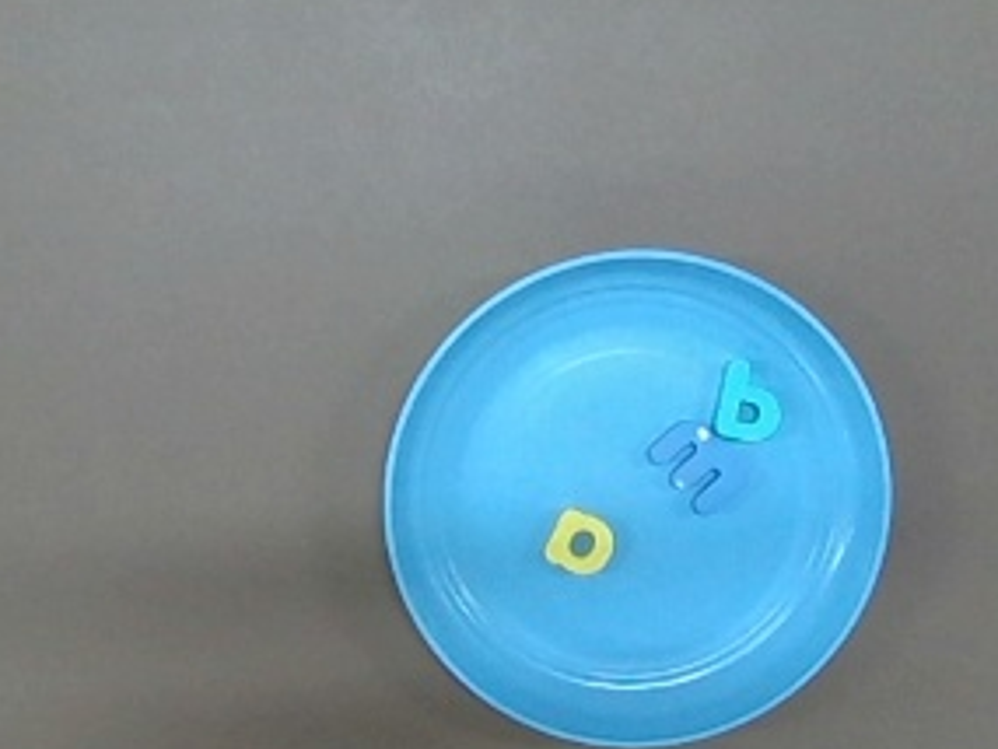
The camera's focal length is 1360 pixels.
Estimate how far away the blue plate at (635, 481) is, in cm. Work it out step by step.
True size ~ 19.5 cm
Opposite edges: (460, 677), (814, 323)
Apparent size = sqrt((814 - 460)**2 + (677 - 323)**2) = 501 px
Distance = focal length * true size / apparent size = 1360 * 19.5 / 501 = 52.9 cm
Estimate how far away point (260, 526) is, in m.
0.554
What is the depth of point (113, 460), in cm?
55.2
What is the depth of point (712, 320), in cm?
53.4
